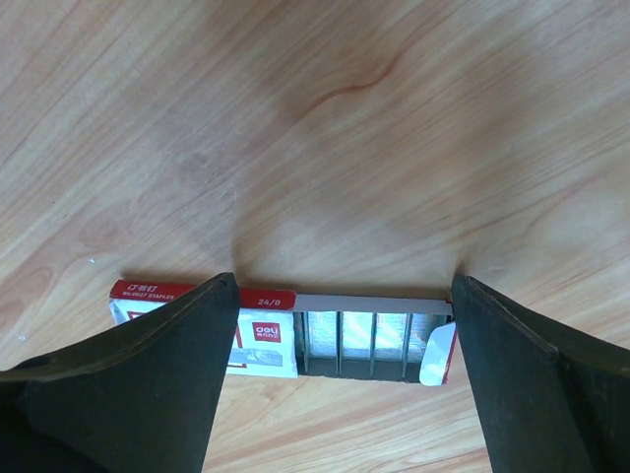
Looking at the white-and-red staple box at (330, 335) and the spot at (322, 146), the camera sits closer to the spot at (322, 146).
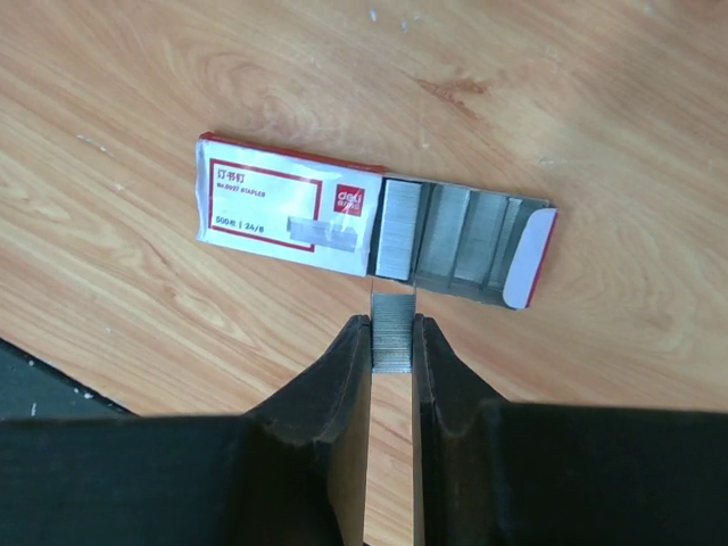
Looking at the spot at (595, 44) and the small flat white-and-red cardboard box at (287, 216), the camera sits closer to the spot at (595, 44).
